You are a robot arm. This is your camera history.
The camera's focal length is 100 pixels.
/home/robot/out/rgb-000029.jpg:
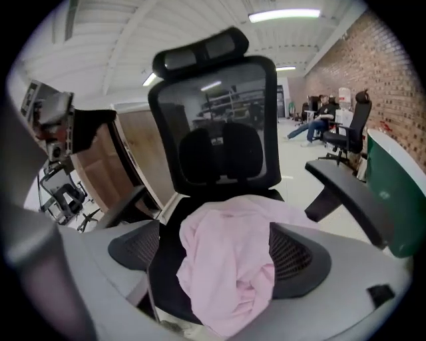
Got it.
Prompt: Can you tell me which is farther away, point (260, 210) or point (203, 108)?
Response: Point (203, 108)

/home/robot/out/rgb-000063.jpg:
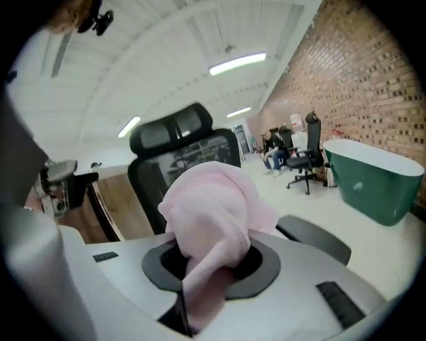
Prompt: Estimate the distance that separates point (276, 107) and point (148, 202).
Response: 165.3 inches

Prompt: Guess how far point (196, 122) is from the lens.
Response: 14.6 inches

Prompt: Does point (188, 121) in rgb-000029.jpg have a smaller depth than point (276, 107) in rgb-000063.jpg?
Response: Yes

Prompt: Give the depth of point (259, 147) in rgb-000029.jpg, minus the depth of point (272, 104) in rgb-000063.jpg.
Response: -103.4 inches

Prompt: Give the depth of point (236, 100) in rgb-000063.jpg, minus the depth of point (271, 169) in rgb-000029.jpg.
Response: 133.8 inches

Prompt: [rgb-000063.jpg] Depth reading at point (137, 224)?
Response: 27.7 inches

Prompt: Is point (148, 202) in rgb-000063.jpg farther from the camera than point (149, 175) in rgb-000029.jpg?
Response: No

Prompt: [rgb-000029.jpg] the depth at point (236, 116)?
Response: 12.3 inches

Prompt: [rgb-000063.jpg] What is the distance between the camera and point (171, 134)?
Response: 15.2 inches

